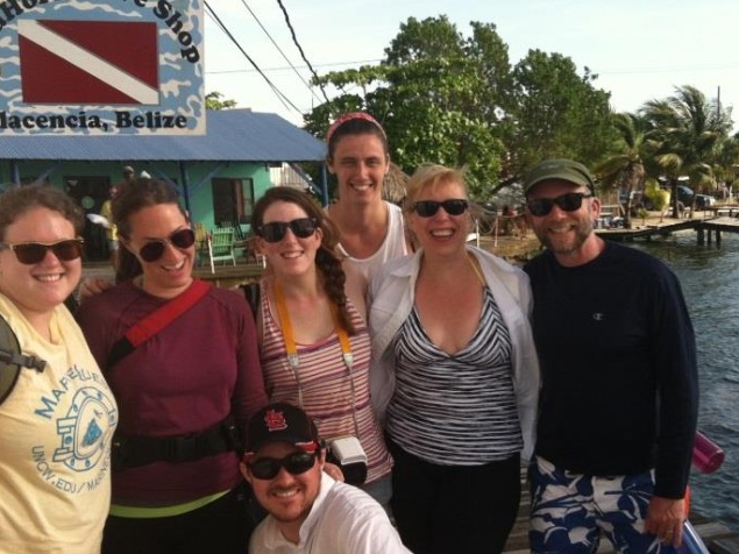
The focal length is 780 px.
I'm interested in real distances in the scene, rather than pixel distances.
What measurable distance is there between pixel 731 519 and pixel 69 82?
28.8ft

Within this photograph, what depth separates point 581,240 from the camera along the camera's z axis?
2695mm

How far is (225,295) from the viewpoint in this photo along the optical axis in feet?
8.40

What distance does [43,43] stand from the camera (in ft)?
12.0

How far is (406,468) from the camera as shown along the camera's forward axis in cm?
287

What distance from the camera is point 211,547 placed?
8.05ft

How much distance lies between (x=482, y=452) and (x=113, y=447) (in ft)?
4.08

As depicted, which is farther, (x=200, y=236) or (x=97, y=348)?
(x=200, y=236)

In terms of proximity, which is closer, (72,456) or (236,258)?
(72,456)

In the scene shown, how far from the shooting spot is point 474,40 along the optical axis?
3904 centimetres

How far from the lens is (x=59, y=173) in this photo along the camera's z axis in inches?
801

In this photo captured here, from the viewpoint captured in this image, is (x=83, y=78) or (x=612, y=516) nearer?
(x=612, y=516)

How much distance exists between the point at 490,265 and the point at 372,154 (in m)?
0.87

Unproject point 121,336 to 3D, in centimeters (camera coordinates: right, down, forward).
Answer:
(-75, 18, 238)

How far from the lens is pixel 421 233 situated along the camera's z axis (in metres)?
2.93

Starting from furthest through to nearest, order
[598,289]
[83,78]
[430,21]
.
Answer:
[430,21]
[83,78]
[598,289]

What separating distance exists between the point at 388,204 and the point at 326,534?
72.1 inches

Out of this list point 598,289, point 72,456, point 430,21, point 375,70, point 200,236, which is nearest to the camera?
point 72,456

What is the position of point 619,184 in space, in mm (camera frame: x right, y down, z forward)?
(15834, -5837, 49726)

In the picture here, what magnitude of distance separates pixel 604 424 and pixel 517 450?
344 millimetres

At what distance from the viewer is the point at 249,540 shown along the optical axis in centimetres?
254

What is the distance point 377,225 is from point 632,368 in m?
1.38

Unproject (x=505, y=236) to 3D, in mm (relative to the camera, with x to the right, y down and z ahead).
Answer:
(5111, -1497, 29433)
